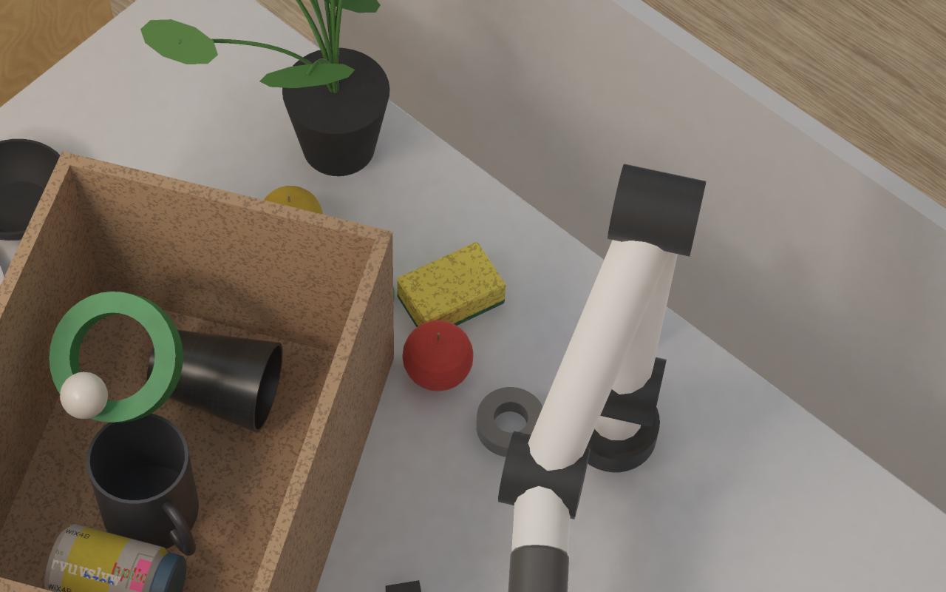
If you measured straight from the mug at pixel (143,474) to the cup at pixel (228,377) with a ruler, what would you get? 12 cm.
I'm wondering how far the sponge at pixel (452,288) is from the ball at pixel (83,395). 39 cm.
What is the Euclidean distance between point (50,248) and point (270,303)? 22 cm.
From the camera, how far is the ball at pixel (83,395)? 170 cm.
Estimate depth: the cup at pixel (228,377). 181 cm.
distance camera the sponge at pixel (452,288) 192 cm.
